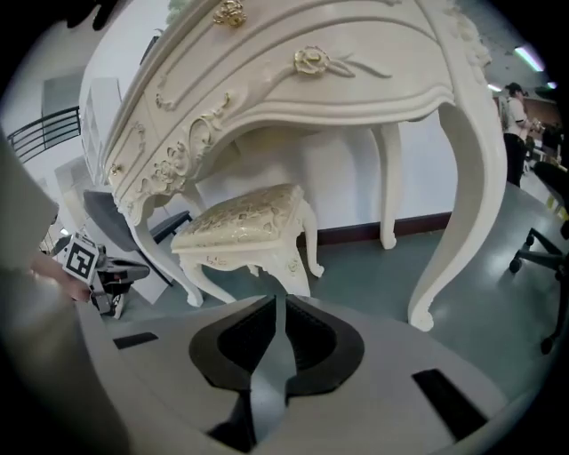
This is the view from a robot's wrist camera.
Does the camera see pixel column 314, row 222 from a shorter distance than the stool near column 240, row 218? no
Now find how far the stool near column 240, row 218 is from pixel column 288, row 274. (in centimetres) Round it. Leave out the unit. 13
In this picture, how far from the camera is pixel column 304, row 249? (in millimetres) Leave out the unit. 724
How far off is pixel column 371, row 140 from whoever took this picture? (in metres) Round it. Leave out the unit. 0.40
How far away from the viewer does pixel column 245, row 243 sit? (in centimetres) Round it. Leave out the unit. 22
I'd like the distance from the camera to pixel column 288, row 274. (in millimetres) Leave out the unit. 239
